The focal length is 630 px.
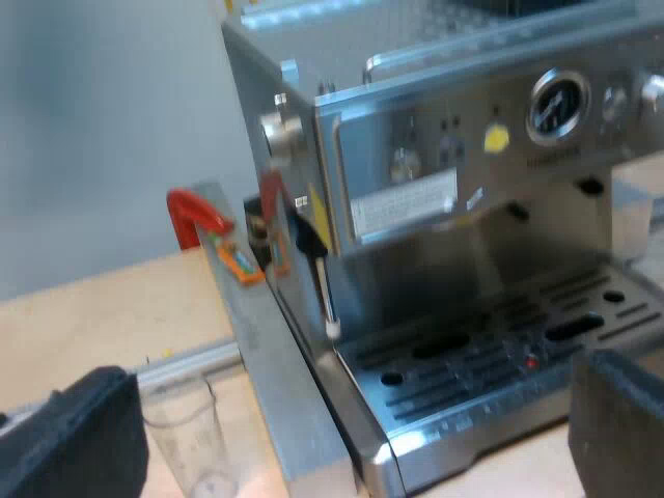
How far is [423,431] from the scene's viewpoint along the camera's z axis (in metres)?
0.478

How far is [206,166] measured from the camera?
4.055 feet

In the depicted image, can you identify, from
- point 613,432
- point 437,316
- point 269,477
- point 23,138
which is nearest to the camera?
point 613,432

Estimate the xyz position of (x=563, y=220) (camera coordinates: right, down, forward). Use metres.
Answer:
(0.210, -0.042, 0.595)

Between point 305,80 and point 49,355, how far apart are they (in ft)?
1.639

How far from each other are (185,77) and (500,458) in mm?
912

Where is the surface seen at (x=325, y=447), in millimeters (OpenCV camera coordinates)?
(-12, 140, 483)

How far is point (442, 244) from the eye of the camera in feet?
1.826

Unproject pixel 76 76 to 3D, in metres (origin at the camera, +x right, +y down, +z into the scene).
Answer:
(-0.454, -0.325, 1.092)

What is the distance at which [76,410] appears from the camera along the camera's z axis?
9.4cm

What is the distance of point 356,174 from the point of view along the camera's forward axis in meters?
0.357

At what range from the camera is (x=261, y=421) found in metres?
0.582

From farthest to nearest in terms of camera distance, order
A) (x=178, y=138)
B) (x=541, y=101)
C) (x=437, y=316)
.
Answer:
(x=178, y=138), (x=437, y=316), (x=541, y=101)

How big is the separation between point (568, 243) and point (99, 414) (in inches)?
22.71

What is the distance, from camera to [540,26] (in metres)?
0.383

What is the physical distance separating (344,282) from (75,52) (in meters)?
0.796

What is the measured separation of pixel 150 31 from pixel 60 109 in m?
0.208

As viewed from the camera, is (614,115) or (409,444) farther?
(409,444)

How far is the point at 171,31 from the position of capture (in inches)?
43.86

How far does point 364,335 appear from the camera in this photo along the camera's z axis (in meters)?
0.573

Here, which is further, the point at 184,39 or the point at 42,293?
the point at 184,39

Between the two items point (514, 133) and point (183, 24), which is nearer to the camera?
point (514, 133)

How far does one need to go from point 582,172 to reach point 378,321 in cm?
22.7
